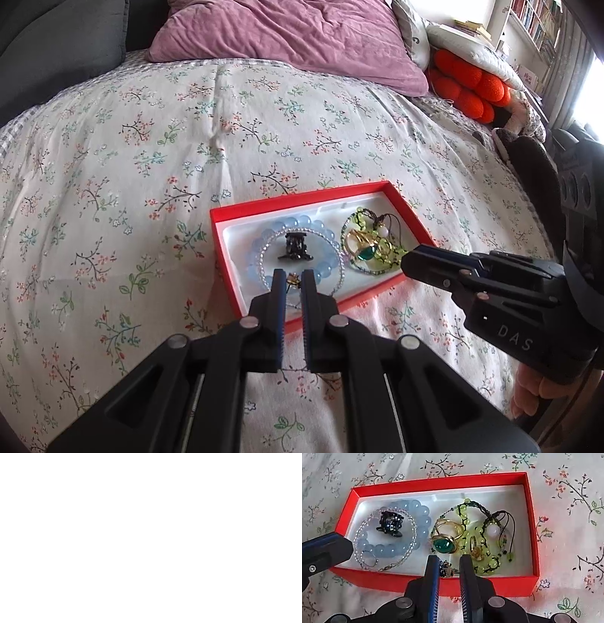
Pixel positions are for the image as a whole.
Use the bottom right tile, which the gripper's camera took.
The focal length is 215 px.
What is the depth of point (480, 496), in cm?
18.7
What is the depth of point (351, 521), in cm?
20.4
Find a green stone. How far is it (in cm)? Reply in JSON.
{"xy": [444, 544], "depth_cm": 16.2}
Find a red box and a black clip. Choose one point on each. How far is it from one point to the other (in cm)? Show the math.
Red box: pixel (439, 482), depth ≈ 19.6 cm
Black clip: pixel (390, 523), depth ≈ 18.4 cm
Difference in the image plane ≈ 5.6 cm
Depth difference = 19.6 - 18.4 = 1.2 cm
Total distance = sqrt(difference in the image plane^2 + depth difference^2) = sqrt(5.6^2 + 1.2^2) = 5.7 cm
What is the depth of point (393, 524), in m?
0.186
